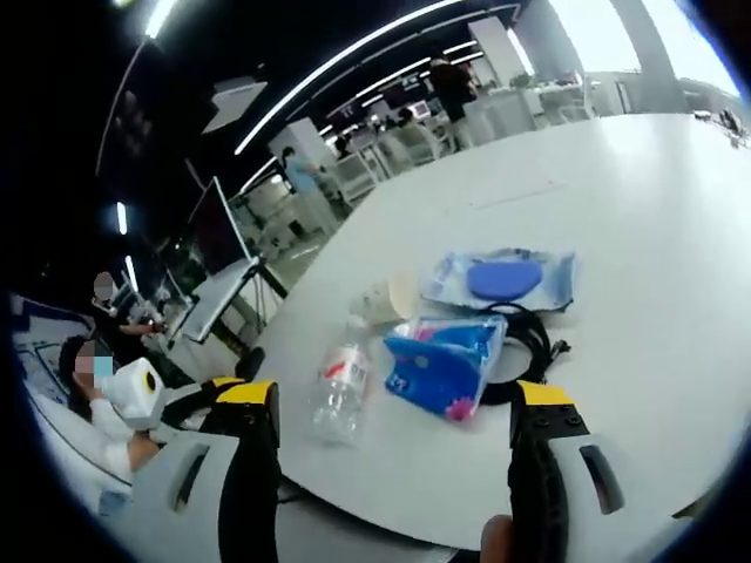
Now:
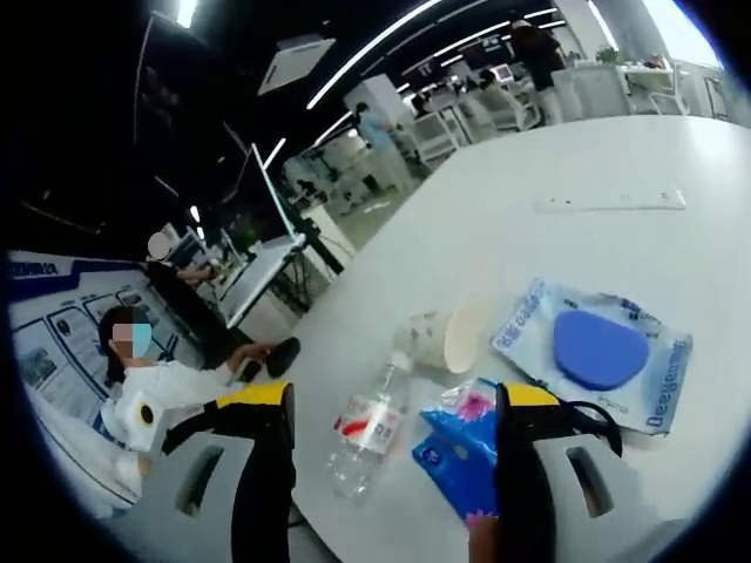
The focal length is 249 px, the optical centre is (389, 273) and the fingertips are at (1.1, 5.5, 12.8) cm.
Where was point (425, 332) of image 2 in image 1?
[373, 293]
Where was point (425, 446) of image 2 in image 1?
[394, 375]
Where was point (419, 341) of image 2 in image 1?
[370, 301]
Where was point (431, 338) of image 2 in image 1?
[379, 296]
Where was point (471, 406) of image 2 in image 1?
[421, 336]
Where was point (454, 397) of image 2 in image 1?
[406, 330]
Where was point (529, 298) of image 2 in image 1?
[445, 262]
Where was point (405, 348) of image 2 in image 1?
[360, 313]
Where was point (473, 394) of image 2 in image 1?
[420, 331]
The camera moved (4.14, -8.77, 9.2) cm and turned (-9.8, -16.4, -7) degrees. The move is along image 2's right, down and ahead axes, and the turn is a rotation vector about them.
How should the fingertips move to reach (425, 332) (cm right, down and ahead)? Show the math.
In image 1: (373, 293)
Lens distortion: small
Corrected for the turn = (373, 293) rotated by (9.8, 16.4, 7) degrees = (446, 252)
Disparity in y = 252 − 332 = -80 px
Pixels from centre = 252 − 273 = -21 px
Depth = (focal length × move down − pixels from centre × move ahead) ÷ disparity = (249 × (-8.77) − (-21) × 9.2) ÷ (-80) = (-2183.73 − (-193.2)) ÷ (-80) = -1990.53 ÷ (-80) = 24.9 cm
Right of the camera ≈ 3.7 cm
Down from the camera ≈ 6.1 cm
Offset = (right, down, depth) − fingertips = (3.7, 6.1, 24.9) − (1.1, 5.5, 12.8) = (2.6, 0.6, 12.1) cm
Between the fingers? no
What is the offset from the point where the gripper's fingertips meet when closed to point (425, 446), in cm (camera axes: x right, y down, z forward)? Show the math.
In image 1: (394, 375)
Lens distortion: too large to triangulate
Depth ≈ 19.7 cm
Right of the camera ≈ 3.4 cm
Down from the camera ≈ 16.8 cm
Offset = (right, down, depth) − fingertips = (3.4, 16.8, 19.7) − (1.1, 5.5, 12.8) = (2.3, 11.3, 6.9) cm
Between the fingers? no
